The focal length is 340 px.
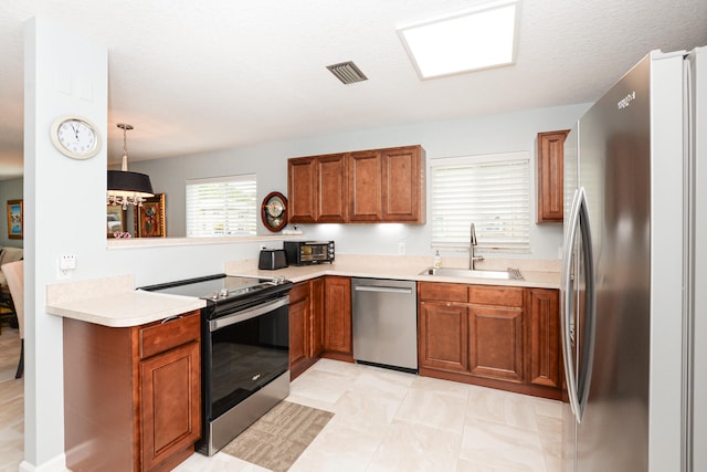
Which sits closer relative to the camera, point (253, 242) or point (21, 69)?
point (21, 69)

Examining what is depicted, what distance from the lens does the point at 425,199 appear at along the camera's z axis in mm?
3676

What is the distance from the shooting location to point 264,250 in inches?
136

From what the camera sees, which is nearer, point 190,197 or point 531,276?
point 531,276

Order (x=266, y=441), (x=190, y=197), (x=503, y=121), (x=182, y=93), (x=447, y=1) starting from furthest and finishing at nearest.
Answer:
(x=190, y=197), (x=503, y=121), (x=182, y=93), (x=266, y=441), (x=447, y=1)

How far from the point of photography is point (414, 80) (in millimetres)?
2588

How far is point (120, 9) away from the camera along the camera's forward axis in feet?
5.72

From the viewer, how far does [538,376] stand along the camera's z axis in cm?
270

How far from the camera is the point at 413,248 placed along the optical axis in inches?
148

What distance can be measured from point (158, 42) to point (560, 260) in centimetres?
362

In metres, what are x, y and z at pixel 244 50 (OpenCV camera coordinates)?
(-0.69, -1.18, 2.15)

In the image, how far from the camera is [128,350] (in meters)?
1.62

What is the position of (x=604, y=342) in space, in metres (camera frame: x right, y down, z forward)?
(0.82, 0.35, 1.10)

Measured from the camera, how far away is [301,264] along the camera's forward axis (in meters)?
3.72

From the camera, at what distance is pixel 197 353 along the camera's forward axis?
1.96 metres

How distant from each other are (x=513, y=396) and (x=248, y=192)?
156 inches

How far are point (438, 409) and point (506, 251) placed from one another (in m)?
1.68

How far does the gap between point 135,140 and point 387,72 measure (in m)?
3.55

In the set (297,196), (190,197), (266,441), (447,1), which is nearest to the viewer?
(447,1)

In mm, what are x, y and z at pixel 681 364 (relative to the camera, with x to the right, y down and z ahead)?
(815, 319, 840)

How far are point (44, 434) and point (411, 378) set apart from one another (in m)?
2.54

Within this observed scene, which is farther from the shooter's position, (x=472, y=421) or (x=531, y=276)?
(x=531, y=276)

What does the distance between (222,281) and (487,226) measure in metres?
2.59
